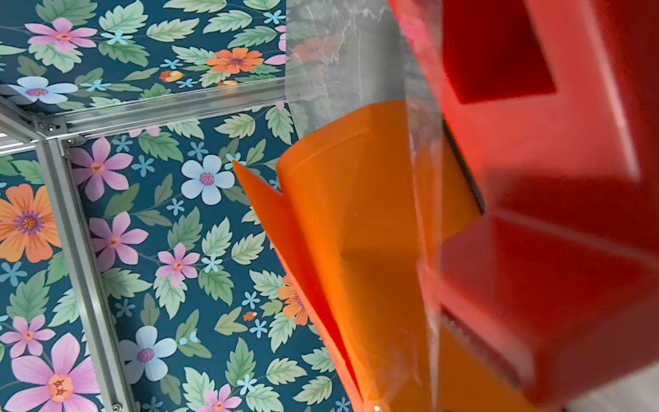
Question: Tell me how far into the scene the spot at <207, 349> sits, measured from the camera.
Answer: Around 81.5 cm.

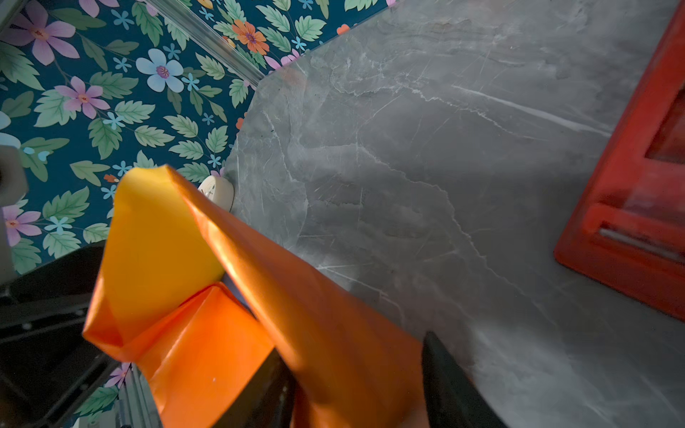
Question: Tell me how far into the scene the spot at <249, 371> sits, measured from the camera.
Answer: Around 11.1 cm.

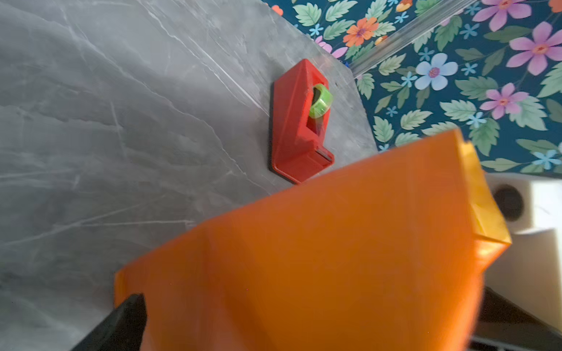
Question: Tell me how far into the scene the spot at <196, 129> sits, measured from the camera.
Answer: Around 24.8 cm.

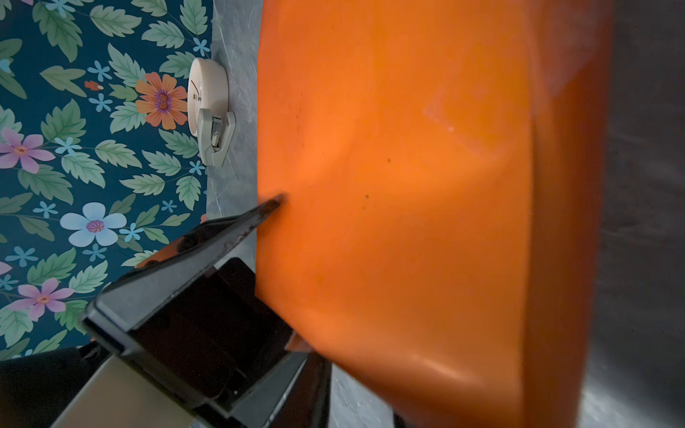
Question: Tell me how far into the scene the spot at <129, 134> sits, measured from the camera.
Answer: Around 51.0 cm.

